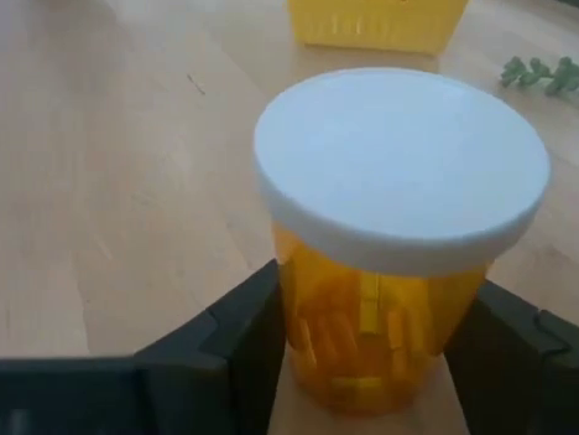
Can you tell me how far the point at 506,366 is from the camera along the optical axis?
65mm

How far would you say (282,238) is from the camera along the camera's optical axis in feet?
0.197

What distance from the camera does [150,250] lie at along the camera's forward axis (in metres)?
0.134

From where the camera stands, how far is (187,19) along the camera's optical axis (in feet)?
0.939

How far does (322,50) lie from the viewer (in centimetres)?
24.8

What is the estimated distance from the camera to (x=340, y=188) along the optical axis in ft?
0.165

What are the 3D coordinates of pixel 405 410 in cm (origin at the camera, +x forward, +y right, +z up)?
(9.6, 2.9, -4.8)

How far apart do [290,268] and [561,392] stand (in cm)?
4.3

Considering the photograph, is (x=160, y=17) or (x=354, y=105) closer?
(x=354, y=105)

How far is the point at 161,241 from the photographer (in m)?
0.137

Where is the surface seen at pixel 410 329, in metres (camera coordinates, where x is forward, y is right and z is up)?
(0.063, 0.020, -0.018)

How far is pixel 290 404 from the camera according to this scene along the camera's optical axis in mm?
98

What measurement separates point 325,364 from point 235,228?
7.3 centimetres

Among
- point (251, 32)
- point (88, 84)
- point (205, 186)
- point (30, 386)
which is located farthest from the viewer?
point (251, 32)

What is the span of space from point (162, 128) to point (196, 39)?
10.6 cm

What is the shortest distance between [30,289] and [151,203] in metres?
0.046

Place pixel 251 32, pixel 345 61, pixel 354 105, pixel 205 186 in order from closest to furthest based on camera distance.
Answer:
pixel 354 105 < pixel 205 186 < pixel 345 61 < pixel 251 32

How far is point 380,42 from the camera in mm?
220

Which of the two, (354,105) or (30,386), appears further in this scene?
(354,105)

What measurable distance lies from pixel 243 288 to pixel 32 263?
0.086 m

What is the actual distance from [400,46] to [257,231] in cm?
15.2

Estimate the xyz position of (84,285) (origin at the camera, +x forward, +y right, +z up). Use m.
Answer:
(0.125, -0.062, -0.021)
